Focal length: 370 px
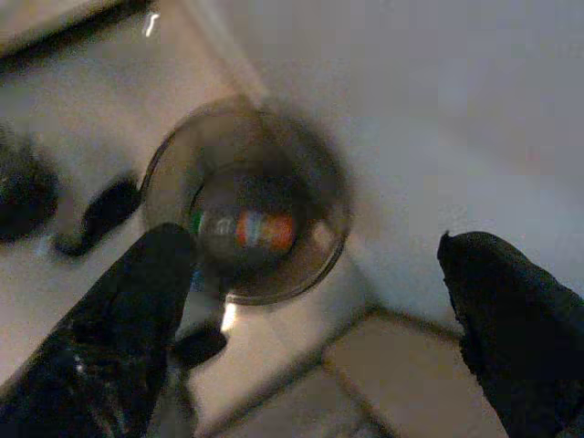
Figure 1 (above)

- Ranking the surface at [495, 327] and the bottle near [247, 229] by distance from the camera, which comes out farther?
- the bottle near [247, 229]
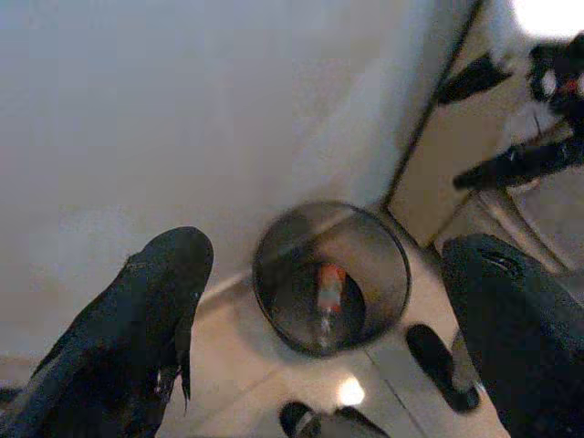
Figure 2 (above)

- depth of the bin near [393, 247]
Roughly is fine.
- 63 cm
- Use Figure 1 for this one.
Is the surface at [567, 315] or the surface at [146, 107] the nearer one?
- the surface at [567, 315]
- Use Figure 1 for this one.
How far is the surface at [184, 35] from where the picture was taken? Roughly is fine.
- 67 cm
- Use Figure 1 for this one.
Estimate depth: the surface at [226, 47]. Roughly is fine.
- 63 cm
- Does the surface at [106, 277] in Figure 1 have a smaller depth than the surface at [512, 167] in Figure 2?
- yes
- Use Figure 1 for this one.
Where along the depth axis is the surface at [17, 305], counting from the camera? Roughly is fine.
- 60 cm
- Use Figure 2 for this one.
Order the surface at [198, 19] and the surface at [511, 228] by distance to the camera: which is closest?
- the surface at [198, 19]
